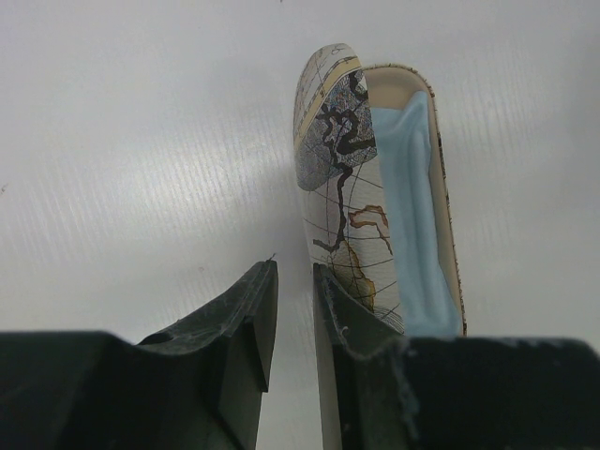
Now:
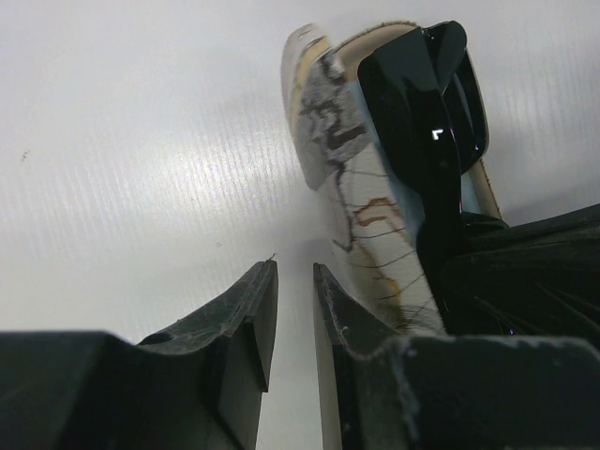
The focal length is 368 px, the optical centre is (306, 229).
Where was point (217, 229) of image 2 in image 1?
[201, 231]
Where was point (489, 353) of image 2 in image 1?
on the gripper
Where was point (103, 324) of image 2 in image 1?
hidden
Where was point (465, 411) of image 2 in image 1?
on the gripper
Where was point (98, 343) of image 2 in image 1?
on the gripper
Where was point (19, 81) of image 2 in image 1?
out of view
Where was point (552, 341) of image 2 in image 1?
on the gripper
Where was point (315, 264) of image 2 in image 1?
on the gripper
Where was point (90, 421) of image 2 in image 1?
on the gripper
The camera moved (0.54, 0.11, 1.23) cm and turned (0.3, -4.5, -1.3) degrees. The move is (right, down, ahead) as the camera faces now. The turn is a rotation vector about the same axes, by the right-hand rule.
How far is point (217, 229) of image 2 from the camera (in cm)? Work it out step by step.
In image 1: (201, 231)
Lens distortion: small
Corrected for the turn = (201, 231) rotated by (-0.3, 4.5, 1.3) degrees = (232, 231)
Parallax in x = 232 - 217 = 15 px
Pixels from centre = 232 - 306 = -74 px
Depth = (focal length * move right - pixels from centre * move ahead) / parallax = (368 * 0.54 - (-74) * 1.23) / 15 = (198.72 - (-91.02)) / 15 = 289.74 / 15 = 19.3 cm
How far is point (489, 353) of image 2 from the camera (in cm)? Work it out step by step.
In image 1: it moves with the camera, so can't triangulate
Depth: about 3.2 cm
